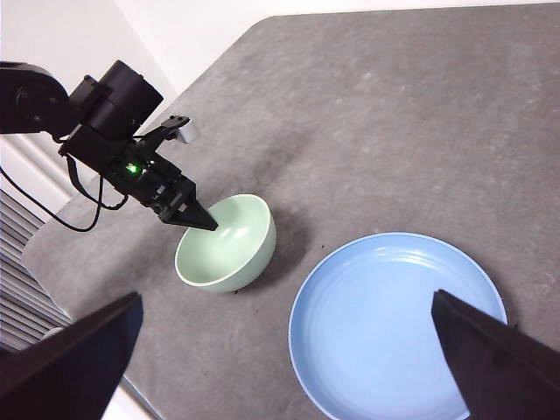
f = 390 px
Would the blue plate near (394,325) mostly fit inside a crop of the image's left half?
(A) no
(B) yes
(A) no
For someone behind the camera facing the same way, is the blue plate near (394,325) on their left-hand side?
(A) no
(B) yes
(A) no
